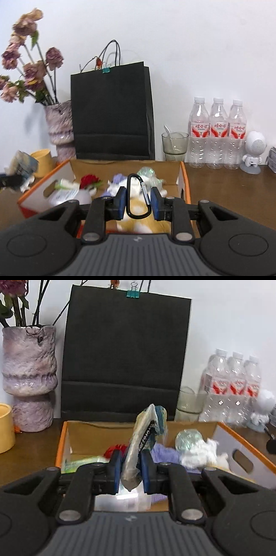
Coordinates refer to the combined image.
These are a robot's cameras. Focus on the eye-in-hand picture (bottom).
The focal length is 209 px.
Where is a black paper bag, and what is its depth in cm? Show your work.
Position in the image: (124, 356)
Edge pixels: (62, 351), (183, 365)
Apparent size = sqrt((183 - 62)^2 + (365 - 351)^2) = 122 px
True size: about 25.1 cm
Distance from the camera = focal length * true size / apparent size = 209 * 25.1 / 122 = 43.0 cm
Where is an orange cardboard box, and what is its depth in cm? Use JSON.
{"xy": [255, 458], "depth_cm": 31.8}
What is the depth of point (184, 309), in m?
0.389
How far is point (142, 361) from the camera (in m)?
0.423
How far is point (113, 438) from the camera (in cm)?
39.5
